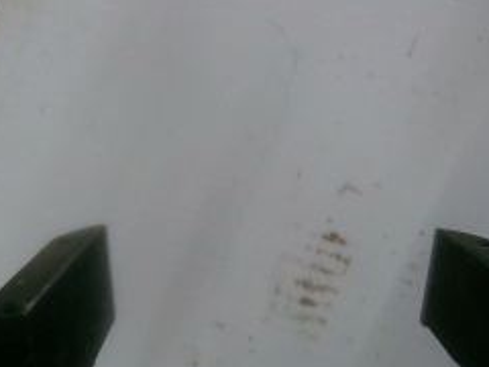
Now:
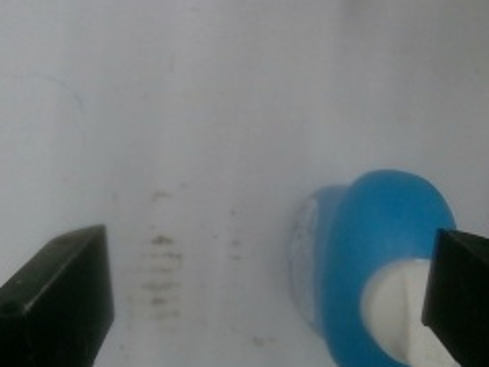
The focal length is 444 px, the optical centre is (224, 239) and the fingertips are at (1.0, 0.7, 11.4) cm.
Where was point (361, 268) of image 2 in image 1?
out of view
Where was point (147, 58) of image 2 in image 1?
[387, 34]
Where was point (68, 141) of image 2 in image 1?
[267, 98]
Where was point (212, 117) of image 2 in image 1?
[435, 120]
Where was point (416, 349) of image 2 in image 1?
out of view
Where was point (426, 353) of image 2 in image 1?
out of view
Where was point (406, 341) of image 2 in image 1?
out of view
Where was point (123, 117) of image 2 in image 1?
[337, 90]
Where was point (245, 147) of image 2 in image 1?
[459, 165]
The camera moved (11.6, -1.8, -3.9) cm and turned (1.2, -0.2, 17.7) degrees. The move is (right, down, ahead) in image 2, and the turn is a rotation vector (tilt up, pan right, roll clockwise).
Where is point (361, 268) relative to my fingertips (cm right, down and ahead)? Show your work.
Match in image 1: out of view, so can't triangulate
Depth ≈ 15.8 cm
Right of the camera = (x − centre x) × depth / focal length = (361 − 224) × 15.8 / 444 = 4.9 cm
Down from the camera = (y − centre y) × depth / focal length = (268 − 239) × 15.8 / 444 = 1.0 cm
Offset = (right, down, depth) − fingertips = (4.9, 1.0, 15.8) − (1.0, 0.7, 11.4) = (3.9, 0.3, 4.4) cm
Would closing now pinch that exact spot? no
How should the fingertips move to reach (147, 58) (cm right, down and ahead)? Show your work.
Match in image 1: (387, 34)
Lens distortion: small
Without the rotation = (387, 34) rotated by (-1.2, 0.2, -17.7) degrees = (319, 5)
Disparity in x = 319 − 147 = 172 px
Pixels from centre = 319 − 224 = 95 px
Depth = (focal length × move right − pixels from centre × move ahead) / disparity = (444 × 11.6 − 95 × (-3.9)) / 172 = (5150.4 − (-370.5)) / 172 = 5520.9 / 172 = 32.1 cm
Right of the camera = (x − centre x) × depth / focal length = (147 − 224) × 32.1 / 444 = -5.6 cm
Down from the camera = (y − centre y) × depth / focal length = (58 − 239) × 32.1 / 444 = -13.1 cm
Offset = (right, down, depth) − fingertips = (-5.6, -13.1, 32.1) − (1.0, 0.7, 11.4) = (-6.6, -13.8, 20.7) cm
Would closing now pinch that exact spot? no
